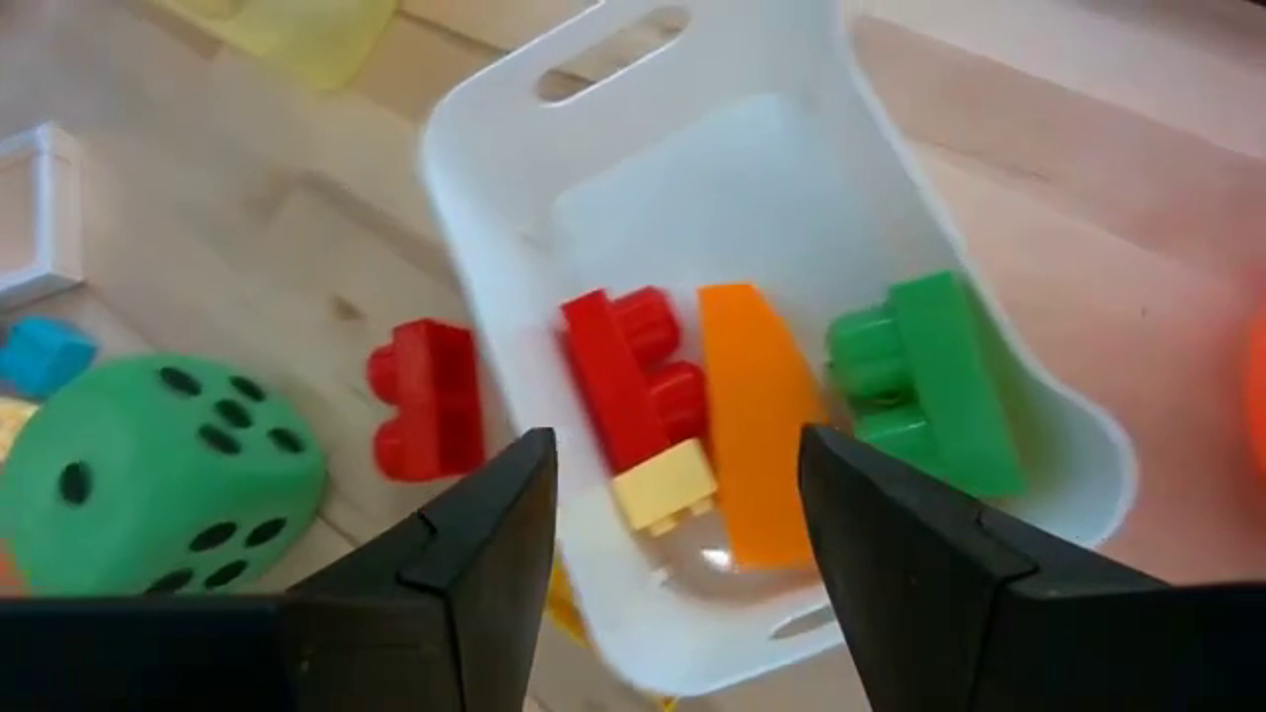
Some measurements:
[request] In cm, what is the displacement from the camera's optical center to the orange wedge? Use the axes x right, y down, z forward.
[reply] (4.2, 2.4, 21.0)
